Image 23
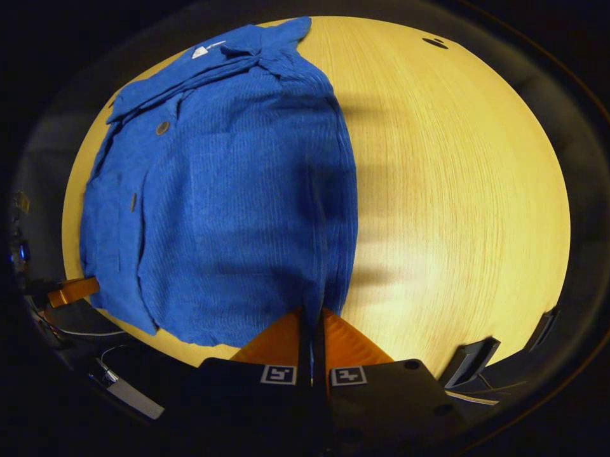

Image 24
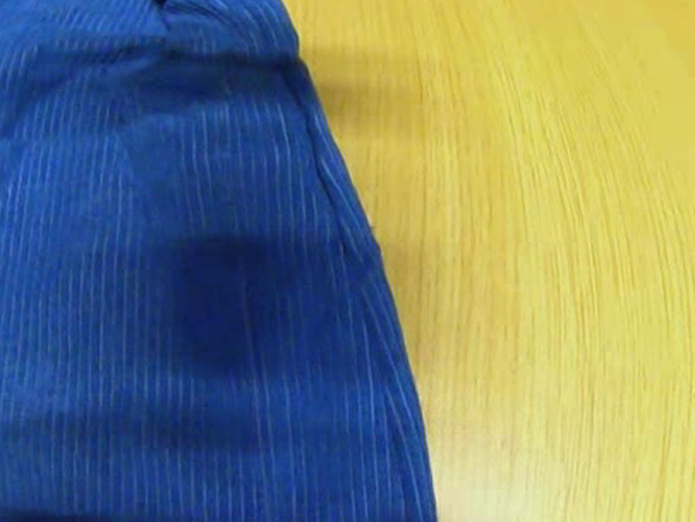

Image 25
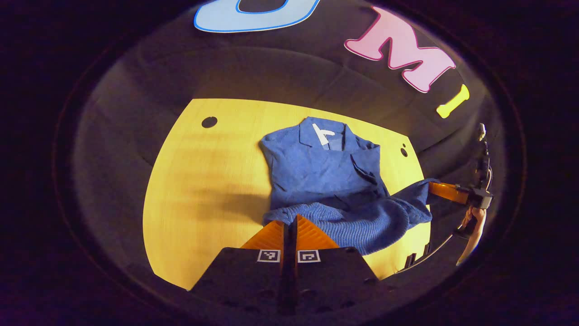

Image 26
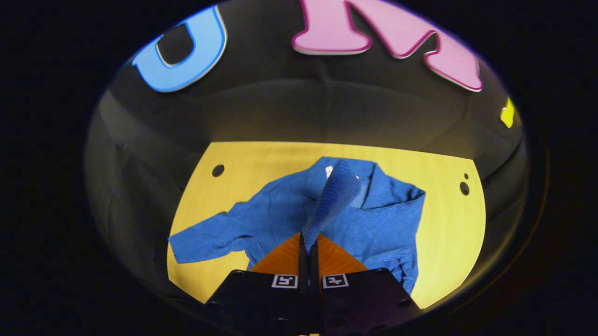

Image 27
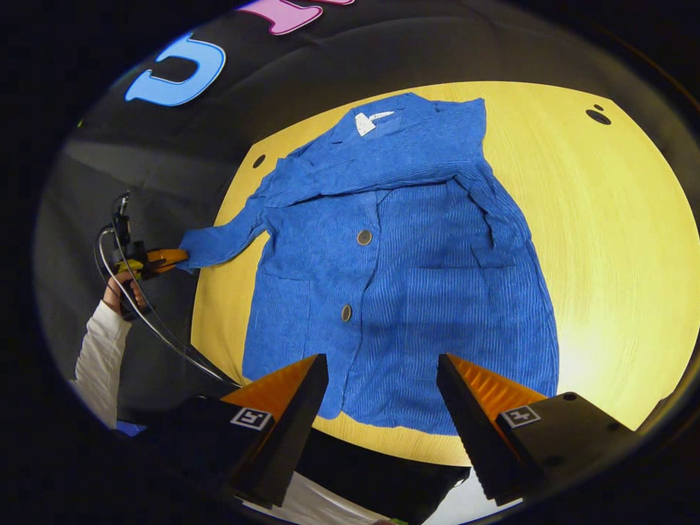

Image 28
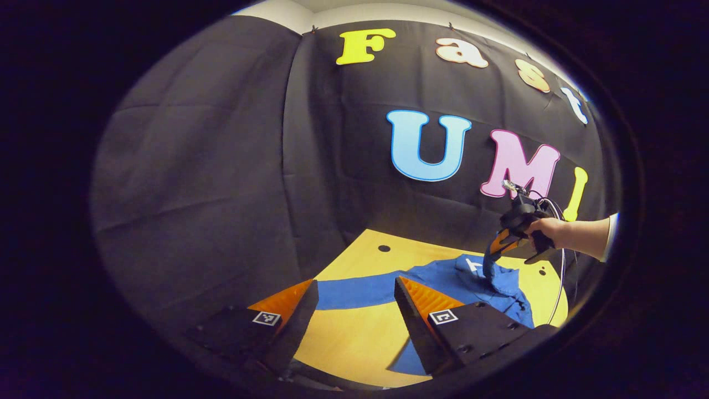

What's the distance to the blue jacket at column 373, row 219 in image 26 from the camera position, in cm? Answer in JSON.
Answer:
{"answer_cm": 29.7}
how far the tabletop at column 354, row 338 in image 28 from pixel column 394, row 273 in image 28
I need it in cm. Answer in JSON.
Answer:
{"answer_cm": 27.9}
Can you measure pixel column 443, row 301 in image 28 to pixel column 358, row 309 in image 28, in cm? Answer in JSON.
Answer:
{"answer_cm": 39.9}
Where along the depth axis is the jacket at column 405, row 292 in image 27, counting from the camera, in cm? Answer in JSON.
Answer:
{"answer_cm": 25.6}
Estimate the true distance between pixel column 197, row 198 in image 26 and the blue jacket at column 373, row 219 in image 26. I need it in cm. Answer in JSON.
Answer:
{"answer_cm": 55.5}
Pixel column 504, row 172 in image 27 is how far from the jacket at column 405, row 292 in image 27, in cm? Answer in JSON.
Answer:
{"answer_cm": 22.6}
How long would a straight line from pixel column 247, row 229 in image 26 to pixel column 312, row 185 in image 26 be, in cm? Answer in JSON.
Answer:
{"answer_cm": 21.5}
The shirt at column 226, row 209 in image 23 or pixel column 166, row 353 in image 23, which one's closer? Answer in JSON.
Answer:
{"answer": "shirt at column 226, row 209 in image 23"}
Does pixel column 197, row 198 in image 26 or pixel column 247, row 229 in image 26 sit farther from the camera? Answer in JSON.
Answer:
{"answer": "pixel column 197, row 198 in image 26"}
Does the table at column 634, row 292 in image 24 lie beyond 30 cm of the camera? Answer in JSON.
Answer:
{"answer": false}
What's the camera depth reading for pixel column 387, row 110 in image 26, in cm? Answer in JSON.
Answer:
{"answer_cm": 26.4}
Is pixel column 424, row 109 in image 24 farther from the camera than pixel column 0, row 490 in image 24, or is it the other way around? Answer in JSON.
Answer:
{"answer": "pixel column 424, row 109 in image 24"}
